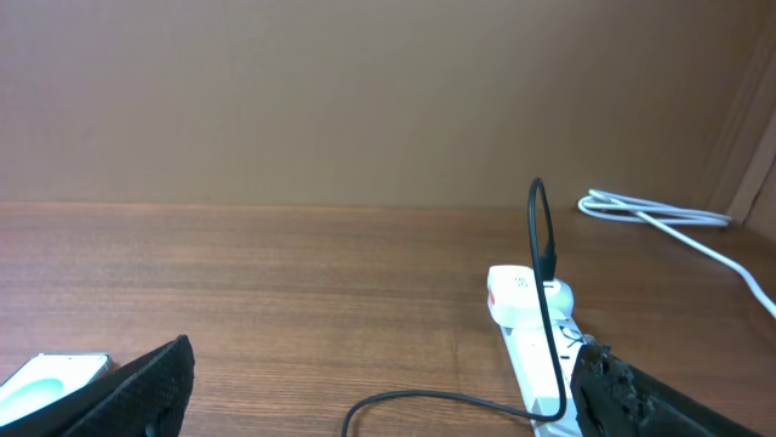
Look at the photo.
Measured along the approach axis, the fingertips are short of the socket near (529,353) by seventeen centimetres.
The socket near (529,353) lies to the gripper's right.
